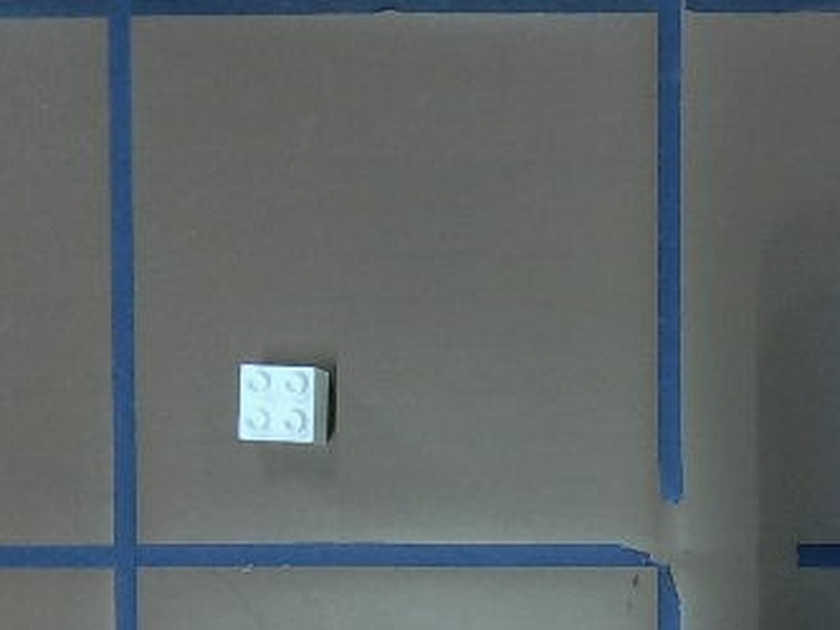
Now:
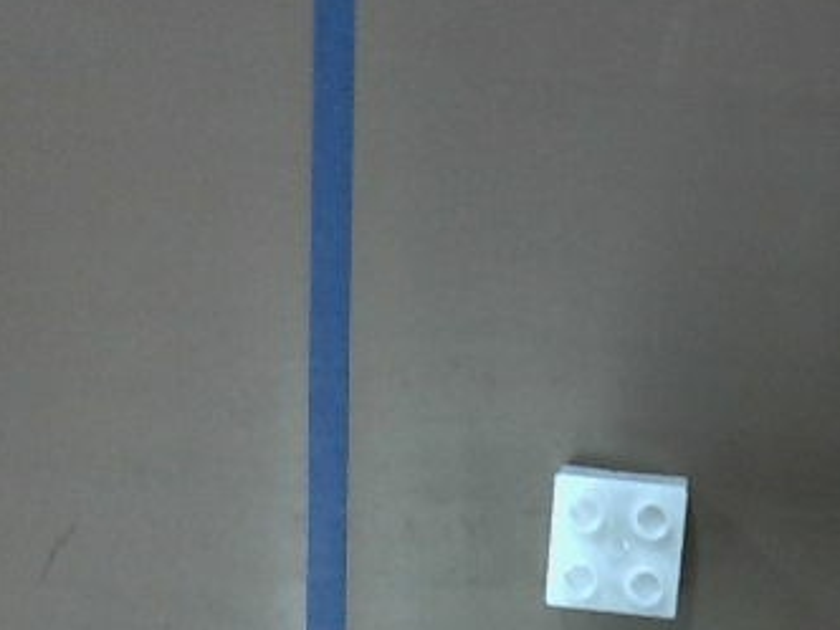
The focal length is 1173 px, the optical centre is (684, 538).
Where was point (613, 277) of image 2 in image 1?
[280, 259]
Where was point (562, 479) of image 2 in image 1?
[249, 368]
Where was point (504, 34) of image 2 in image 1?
[213, 133]
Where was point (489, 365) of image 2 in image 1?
[213, 313]
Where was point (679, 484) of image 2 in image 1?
[318, 369]
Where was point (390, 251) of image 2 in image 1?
[155, 254]
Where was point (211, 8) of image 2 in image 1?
[55, 131]
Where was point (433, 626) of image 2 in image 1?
[187, 468]
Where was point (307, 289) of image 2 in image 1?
[109, 278]
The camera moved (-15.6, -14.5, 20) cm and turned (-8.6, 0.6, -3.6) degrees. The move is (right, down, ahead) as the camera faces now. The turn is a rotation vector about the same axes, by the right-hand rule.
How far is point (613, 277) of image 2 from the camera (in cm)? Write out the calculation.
Same point in image 1: (280, 259)
Lens distortion: small
With the camera's turn undone = (280, 259) rotated by (8.6, -0.6, 3.6) degrees = (270, 36)
Shift in x = 270 - 613 = -343 px
Pixels from centre = 270 - 684 = -414 px
Depth = (focal length * move right - pixels from centre * move ahead) / shift = (1173 * (-15.6) - (-414) * 20) / (-343) = (-18298.8 - (-8280)) / (-343) = -10018.8 / (-343) = 29.2 cm
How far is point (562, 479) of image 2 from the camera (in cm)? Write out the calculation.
Same point in image 1: (249, 368)
Lens distortion: small
With the camera's turn undone = (249, 368) rotated by (8.6, -0.6, 3.6) degrees = (237, 153)
Shift in y = 153 - 479 = -326 px
Pixels from centre = 153 - 538 = -385 px
Depth = (focal length * move down - pixels from centre * move ahead) / shift = (1173 * (-14.5) - (-385) * 20) / (-326) = (-17008.5 - (-7700)) / (-326) = -9308.5 / (-326) = 28.6 cm
